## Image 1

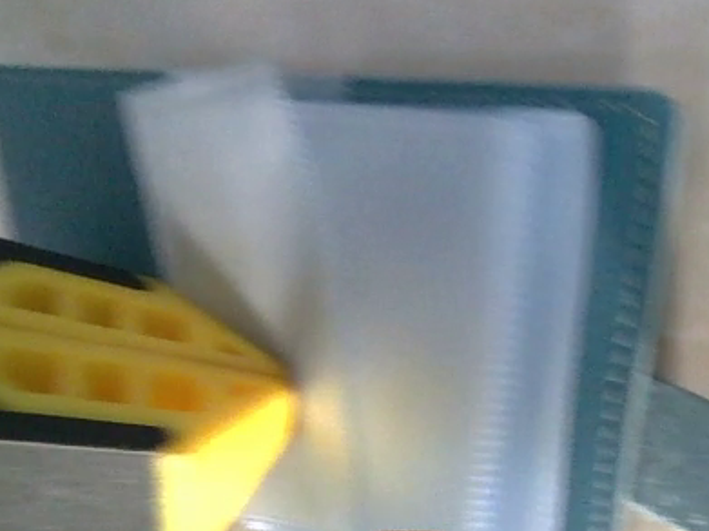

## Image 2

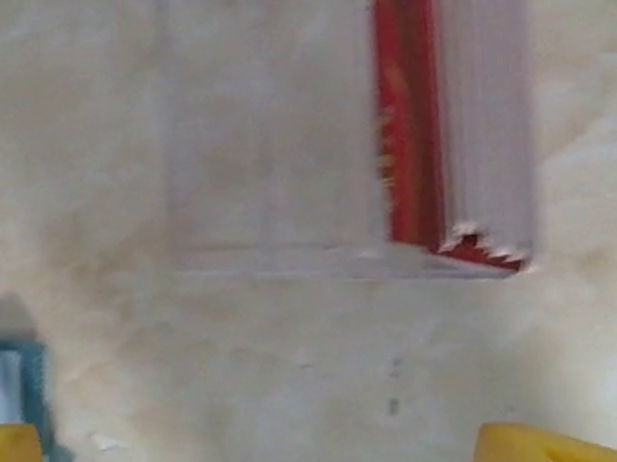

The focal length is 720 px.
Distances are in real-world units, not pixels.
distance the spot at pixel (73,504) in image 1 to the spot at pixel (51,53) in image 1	13 cm.
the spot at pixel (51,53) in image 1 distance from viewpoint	19 cm.
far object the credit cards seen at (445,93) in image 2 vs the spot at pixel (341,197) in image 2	The spot at pixel (341,197) in image 2.
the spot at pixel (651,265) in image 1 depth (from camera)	10 cm.
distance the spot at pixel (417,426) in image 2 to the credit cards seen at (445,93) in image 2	14 cm.
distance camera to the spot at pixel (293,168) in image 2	26 cm.
